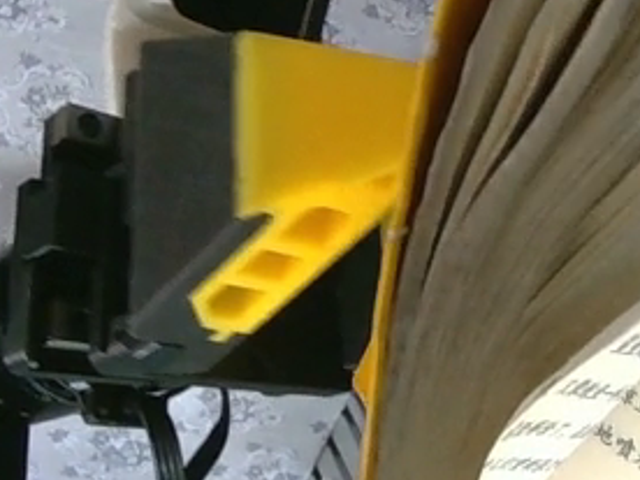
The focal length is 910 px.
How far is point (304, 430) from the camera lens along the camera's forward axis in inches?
29.76

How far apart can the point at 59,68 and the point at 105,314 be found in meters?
0.43

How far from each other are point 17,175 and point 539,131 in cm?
57.4

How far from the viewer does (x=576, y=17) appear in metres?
0.07

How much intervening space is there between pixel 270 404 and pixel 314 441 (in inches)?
2.21

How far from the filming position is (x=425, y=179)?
73 mm

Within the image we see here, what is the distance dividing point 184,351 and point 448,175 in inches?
4.38

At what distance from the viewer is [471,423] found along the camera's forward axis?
0.08m

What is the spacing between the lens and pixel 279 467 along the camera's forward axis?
30.12 inches

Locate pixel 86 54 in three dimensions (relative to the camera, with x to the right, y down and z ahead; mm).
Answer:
(-148, -119, 587)

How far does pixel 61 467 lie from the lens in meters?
0.72

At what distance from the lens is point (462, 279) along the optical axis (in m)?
0.07

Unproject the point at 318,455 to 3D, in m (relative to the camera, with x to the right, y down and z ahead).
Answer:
(0.000, 0.180, 0.768)

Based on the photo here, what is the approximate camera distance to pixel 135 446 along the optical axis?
725mm

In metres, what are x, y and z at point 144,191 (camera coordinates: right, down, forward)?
(-0.031, -0.009, 0.163)

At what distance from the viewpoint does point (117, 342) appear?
18.5 centimetres
